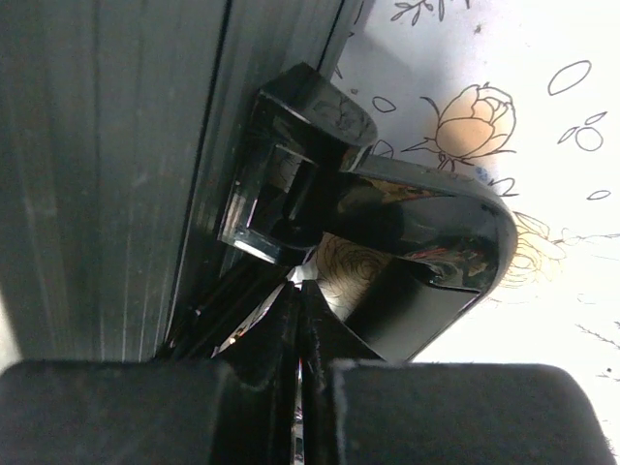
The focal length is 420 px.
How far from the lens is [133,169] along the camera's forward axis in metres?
0.046

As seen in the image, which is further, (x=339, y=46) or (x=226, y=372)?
(x=339, y=46)

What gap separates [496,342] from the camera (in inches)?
5.05

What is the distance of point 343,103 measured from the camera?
0.074 m

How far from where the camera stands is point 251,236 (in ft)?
0.277

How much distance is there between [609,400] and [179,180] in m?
0.134

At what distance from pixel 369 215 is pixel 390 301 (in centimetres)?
3.3

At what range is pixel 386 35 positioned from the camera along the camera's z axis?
3.79 inches

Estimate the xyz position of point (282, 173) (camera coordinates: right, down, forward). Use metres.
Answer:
(-0.005, -0.011, 0.080)

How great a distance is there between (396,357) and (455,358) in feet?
0.104

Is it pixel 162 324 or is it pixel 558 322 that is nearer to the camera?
pixel 162 324

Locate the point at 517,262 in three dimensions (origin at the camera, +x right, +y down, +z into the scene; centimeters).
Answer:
(5.5, 0.8, 11.1)

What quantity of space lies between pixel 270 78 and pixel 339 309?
0.311 ft

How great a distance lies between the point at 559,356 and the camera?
0.395 ft

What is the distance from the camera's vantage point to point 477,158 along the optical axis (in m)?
0.102

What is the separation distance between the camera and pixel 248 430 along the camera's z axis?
43mm

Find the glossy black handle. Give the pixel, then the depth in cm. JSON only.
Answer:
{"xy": [416, 243], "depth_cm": 8.8}

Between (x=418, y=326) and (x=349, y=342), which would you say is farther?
(x=418, y=326)
